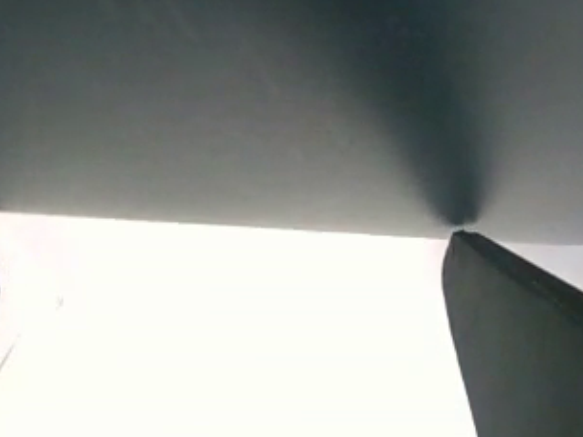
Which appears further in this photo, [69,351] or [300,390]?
[69,351]

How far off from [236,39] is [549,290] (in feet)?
0.18

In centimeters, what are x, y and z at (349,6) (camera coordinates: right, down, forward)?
(0.6, -2.4, 9.1)

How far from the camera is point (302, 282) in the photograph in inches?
12.47

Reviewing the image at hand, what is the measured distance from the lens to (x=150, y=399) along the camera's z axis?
36.4 cm

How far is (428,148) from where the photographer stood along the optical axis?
0.12 m

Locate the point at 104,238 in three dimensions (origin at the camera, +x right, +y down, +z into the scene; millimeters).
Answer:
(-91, 9, 389)

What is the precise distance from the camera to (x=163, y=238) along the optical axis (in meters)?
0.36

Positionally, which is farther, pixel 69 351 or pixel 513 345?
pixel 69 351

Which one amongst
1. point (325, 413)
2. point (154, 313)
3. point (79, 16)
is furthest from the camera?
point (154, 313)

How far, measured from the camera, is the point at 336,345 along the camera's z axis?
30.6 cm

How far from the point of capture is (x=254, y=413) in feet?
1.08

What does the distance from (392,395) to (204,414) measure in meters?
0.09

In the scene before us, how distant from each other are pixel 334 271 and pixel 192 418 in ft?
0.31

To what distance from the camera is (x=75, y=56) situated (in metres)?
0.08

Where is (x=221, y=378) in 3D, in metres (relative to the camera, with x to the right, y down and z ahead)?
(-0.030, 0.064, 0.340)

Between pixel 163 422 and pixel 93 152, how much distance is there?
0.916 feet

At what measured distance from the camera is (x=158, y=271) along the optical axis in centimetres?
36.6

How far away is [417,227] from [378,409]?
0.16 m

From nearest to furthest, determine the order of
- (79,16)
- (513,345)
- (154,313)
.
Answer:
(79,16)
(513,345)
(154,313)

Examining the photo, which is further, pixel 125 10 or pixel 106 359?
pixel 106 359

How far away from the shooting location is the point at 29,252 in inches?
16.77

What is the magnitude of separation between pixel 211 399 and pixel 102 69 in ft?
0.90
